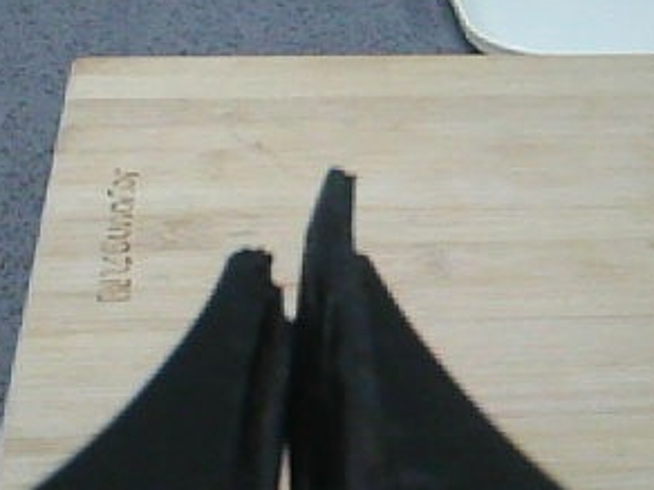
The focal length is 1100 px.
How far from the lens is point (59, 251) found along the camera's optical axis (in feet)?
1.17

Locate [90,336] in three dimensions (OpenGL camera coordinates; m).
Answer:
(-0.069, -0.026, -0.326)

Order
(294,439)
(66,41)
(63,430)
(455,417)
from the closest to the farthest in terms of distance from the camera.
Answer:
(455,417)
(294,439)
(63,430)
(66,41)

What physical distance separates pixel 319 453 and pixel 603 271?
28.0 centimetres

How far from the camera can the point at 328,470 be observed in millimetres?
93

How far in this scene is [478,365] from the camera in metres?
0.33

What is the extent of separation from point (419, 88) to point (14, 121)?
0.17m

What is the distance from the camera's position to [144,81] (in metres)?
0.44

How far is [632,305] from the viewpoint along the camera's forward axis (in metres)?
0.35

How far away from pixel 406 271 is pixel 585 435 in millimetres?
78

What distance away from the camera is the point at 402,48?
0.51 metres

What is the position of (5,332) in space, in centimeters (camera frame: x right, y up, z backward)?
(-10.0, -2.7, -35.0)

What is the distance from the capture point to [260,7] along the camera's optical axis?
537 mm

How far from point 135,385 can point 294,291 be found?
5.9 cm

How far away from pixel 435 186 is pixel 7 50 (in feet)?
0.71

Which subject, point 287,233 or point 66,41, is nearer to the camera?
point 287,233

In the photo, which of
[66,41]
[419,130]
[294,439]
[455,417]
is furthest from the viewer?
[66,41]

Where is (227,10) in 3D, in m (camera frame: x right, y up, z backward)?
(-0.049, 0.116, -0.533)

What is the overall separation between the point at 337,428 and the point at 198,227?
0.927 feet

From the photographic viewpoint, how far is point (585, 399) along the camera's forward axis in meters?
0.32

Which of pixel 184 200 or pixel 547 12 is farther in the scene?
pixel 547 12

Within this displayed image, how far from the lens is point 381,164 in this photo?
404mm
